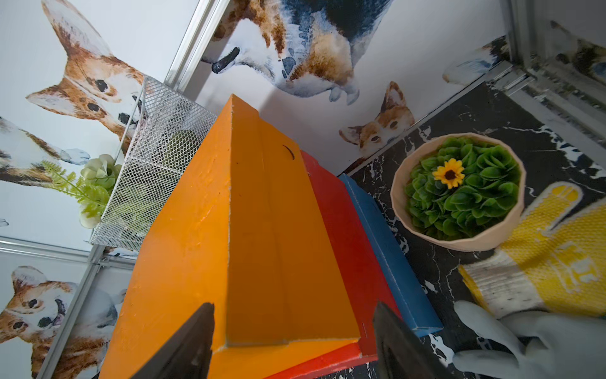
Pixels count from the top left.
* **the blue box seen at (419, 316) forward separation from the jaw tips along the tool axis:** 112 mm
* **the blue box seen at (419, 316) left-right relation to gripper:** Right
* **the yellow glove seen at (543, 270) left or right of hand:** Right
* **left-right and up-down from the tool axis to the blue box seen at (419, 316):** Right by 157 mm, then down by 162 mm
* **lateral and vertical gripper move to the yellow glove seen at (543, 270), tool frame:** Right by 290 mm, then down by 98 mm
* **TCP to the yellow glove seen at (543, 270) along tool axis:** 123 mm
